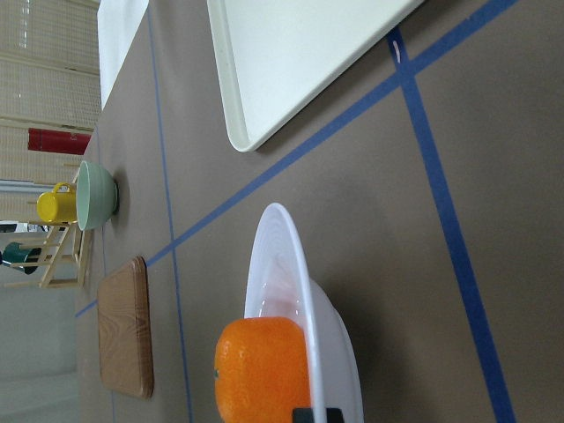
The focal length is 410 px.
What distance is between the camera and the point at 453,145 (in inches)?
8.51

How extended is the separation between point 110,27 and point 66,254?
75.4 cm

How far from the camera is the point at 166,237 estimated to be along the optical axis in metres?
0.567

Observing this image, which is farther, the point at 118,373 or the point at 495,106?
the point at 118,373

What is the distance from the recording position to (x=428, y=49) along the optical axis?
0.230 metres

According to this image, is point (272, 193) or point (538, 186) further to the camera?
point (272, 193)

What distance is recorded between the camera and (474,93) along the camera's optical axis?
20.7cm

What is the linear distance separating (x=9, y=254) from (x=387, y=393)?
39.82 inches

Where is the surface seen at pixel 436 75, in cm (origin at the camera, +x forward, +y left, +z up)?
(22.5, -8.5, 7.5)

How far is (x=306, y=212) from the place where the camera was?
1.041ft

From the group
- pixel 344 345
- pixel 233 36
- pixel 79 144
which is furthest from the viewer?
pixel 79 144

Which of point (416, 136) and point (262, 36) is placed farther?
point (262, 36)

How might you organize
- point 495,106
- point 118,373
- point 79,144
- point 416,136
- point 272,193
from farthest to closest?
point 79,144 → point 118,373 → point 272,193 → point 416,136 → point 495,106

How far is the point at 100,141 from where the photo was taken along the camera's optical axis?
35.96 inches

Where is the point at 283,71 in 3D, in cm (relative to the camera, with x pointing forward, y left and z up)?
(34.0, 0.0, 11.5)

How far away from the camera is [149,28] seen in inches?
25.45

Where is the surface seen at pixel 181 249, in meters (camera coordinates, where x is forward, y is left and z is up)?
(0.521, 0.129, -0.051)

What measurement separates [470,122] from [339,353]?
5.27 inches

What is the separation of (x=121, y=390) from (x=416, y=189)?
664mm

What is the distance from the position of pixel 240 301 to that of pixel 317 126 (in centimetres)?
19.1

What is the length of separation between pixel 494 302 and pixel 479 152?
74mm

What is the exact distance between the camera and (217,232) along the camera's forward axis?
0.442 m

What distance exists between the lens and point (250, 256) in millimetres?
384
